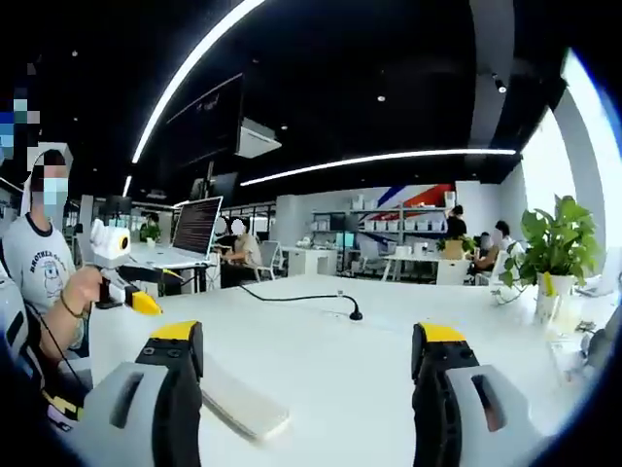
**Question:** Estimate depth: the spot at (470, 150). Report lengths in m.
**Answer:** It's roughly 2.51 m from the lens.

**Question:** What's the depth to the spot at (298, 211)? Report lengths in m.
**Answer:** Estimated at 5.84 m.

**Question:** What's the distance to the spot at (276, 128) from the camera position? Report lengths in m.
**Answer:** It's roughly 3.23 m from the lens.

**Question:** Between the spot at (239, 268) and the spot at (342, 303), which is nearer the lens?
**Answer:** The spot at (342, 303).

**Question:** Which sits further from the lens, the spot at (320, 371) or the spot at (214, 337)?
**Answer:** Farther: the spot at (214, 337)

